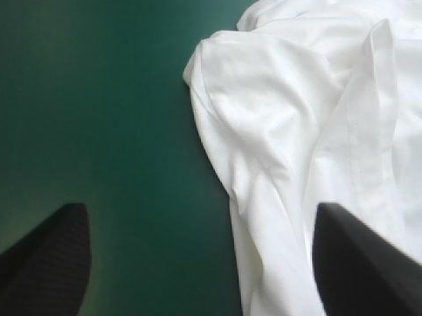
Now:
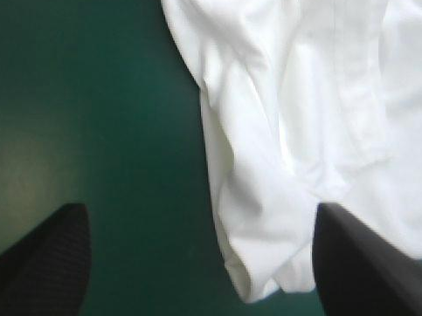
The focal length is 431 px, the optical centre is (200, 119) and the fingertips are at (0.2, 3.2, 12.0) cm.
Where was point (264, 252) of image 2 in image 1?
out of view
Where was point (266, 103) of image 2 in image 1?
[291, 214]
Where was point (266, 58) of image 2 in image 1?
[289, 170]
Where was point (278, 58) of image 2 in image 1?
[300, 170]
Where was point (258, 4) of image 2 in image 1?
[279, 121]
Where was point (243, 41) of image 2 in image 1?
[267, 155]
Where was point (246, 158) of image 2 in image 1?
[275, 269]
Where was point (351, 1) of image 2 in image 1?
[362, 119]
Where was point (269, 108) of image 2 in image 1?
[294, 219]
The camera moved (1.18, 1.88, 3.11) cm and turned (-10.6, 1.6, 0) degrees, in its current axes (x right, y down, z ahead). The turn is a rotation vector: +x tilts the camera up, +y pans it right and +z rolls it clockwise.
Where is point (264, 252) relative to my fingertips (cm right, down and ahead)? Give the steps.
Same point in image 1: out of view, so can't triangulate
Estimated depth ≈ 25.4 cm
Right of the camera = (x - centre x) · depth / focal length = (264 - 200) · 25.4 / 431 = 3.8 cm
Down from the camera = (y - centre y) · depth / focal length = (252 - 119) · 25.4 / 431 = 7.8 cm
Offset = (right, down, depth) - fingertips = (3.8, 7.8, 25.4) - (0.2, 3.2, 12.0) = (3.6, 4.6, 13.4) cm
If I closed now, would that point be between the fingertips? no
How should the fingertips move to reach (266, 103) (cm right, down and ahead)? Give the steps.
Same point in image 1: (291, 214)
Lens distortion: small
Corrected for the turn = (291, 214) rotated by (10.6, -1.6, 0) degrees = (277, 132)
Parallax in y = 132 - 103 = 29 px
Pixels from centre = 132 - 119 = 13 px
Depth = (focal length · move down - pixels from centre · move ahead) / parallax = (431 · 1.88 - 13 · 3.11) / 29 = (810.28 - 40.43) / 29 = 769.85 / 29 = 26.5 cm
Right of the camera = (x - centre x) · depth / focal length = (266 - 200) · 26.5 / 431 = 4.1 cm
Down from the camera = (y - centre y) · depth / focal length = (103 - 119) · 26.5 / 431 = -1.0 cm
Offset = (right, down, depth) - fingertips = (4.1, -1.0, 26.5) - (0.2, 3.2, 12.0) = (3.9, -4.2, 14.5) cm
If I closed now, would that point be between the fingertips? no
